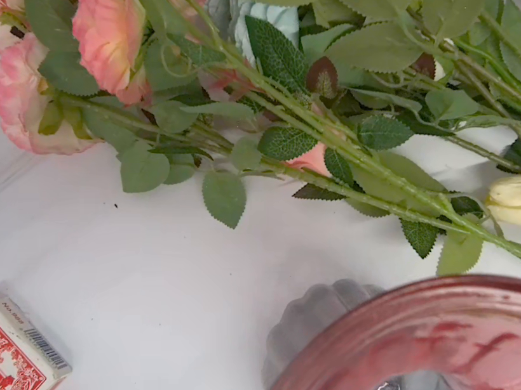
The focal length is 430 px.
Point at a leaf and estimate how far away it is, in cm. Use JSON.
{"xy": [224, 196], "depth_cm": 28.7}
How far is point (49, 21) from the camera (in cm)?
25.1
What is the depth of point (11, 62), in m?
0.244
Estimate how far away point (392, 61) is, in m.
0.251
